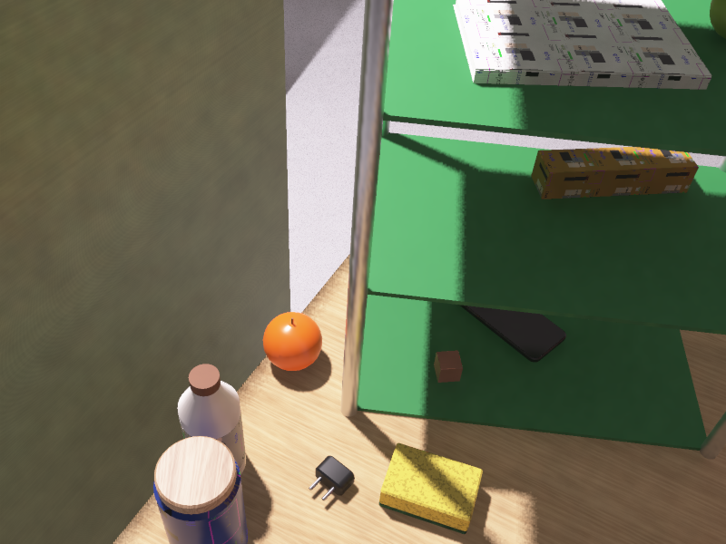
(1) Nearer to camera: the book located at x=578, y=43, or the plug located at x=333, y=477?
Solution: book
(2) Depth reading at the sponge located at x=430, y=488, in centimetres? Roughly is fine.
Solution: 80
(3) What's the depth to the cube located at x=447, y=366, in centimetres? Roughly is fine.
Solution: 92
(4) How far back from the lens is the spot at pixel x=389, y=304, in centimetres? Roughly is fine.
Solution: 102
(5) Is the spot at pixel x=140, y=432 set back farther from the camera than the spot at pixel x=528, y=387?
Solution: yes
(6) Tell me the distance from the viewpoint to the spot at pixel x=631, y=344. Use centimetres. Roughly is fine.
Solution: 100
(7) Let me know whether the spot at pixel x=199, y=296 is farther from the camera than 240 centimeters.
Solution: no
